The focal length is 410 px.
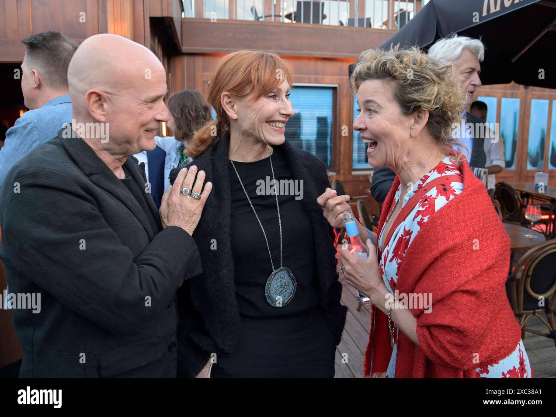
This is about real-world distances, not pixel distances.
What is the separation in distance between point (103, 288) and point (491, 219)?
46.5 inches

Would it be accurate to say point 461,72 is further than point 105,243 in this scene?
Yes

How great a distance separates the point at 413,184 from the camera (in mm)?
1485

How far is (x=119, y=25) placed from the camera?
13.4 ft

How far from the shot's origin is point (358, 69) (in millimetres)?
1555

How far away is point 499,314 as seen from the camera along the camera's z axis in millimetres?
1364

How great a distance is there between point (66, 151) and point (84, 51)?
0.95 ft

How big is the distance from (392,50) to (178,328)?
1.41 metres

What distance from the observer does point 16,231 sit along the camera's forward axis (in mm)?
1022

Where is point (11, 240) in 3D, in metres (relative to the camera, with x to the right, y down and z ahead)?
(-0.68, 0.08, 1.04)

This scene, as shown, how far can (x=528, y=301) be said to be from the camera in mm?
3206

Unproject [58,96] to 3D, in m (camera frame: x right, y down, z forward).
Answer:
(-1.27, -0.65, 2.36)

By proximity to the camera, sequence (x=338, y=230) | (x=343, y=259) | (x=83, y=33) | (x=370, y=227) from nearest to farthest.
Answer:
(x=343, y=259) < (x=338, y=230) < (x=83, y=33) < (x=370, y=227)

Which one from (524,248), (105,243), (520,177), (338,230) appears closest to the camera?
(105,243)

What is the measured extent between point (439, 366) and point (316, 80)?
6.79 meters

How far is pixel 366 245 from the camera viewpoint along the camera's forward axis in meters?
1.56

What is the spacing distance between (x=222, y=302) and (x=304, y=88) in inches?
260

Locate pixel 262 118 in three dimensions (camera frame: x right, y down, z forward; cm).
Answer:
(-6, -36, 165)

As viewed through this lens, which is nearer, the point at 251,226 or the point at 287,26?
the point at 251,226

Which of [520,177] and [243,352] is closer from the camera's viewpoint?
[243,352]

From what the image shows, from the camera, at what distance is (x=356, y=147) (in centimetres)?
808

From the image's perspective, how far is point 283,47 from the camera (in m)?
7.14
